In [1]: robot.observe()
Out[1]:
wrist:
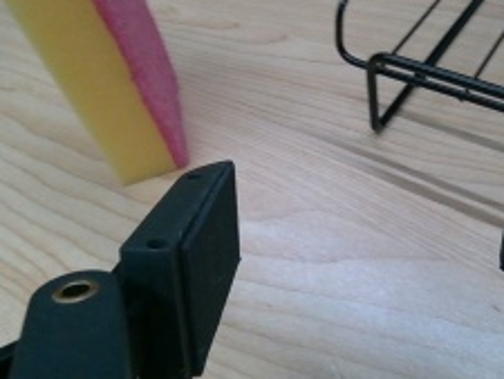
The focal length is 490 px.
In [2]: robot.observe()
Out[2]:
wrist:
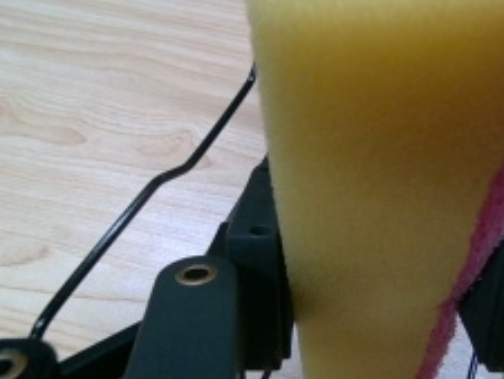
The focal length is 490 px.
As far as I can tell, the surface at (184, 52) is 11 inches from the camera.
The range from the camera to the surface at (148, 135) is 10 inches.
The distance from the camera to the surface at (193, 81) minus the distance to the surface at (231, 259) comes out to 7 inches.
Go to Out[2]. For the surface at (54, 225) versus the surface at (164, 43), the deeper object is the surface at (164, 43).
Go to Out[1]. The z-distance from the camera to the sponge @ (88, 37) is 7 inches.
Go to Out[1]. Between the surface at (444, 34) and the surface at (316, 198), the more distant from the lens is the surface at (444, 34).
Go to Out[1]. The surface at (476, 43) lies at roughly 9 inches from the camera.
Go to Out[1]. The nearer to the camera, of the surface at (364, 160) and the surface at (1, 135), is the surface at (364, 160).
